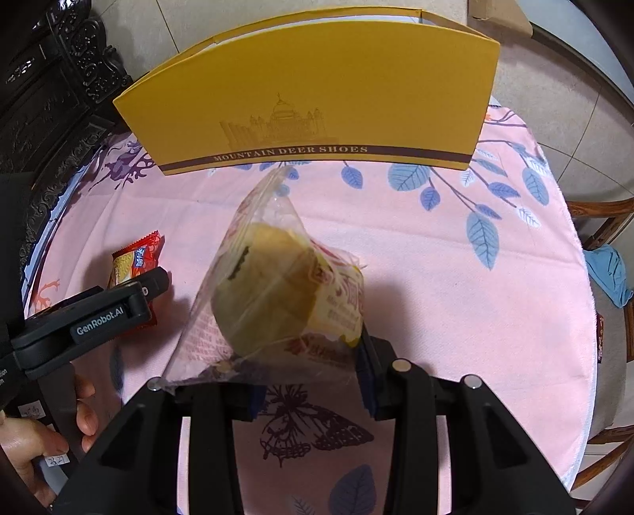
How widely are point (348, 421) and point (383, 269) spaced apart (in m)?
0.091

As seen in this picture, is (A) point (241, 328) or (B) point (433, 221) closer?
(A) point (241, 328)

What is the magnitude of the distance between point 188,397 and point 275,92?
182mm

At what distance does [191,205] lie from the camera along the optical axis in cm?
20.3

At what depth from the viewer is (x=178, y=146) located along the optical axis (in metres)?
0.197

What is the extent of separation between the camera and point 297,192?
186 mm

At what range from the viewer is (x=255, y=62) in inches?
4.69

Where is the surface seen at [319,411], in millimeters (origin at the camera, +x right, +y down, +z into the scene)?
(2, 81, 112)

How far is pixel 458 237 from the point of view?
5.70 inches

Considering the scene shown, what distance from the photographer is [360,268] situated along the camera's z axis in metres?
0.147

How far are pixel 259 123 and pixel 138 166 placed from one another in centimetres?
24.0

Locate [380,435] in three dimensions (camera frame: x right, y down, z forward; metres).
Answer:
(0.034, 0.092, 0.100)

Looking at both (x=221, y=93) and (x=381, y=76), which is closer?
(x=381, y=76)

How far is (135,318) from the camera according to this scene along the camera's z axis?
0.310ft

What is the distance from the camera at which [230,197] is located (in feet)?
0.648

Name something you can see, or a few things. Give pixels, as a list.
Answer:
- clear-wrapped bun (277,293)

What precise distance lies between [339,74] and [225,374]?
0.557 ft

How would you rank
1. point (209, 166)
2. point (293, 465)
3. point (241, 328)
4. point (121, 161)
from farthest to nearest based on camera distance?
point (121, 161) > point (209, 166) > point (293, 465) > point (241, 328)
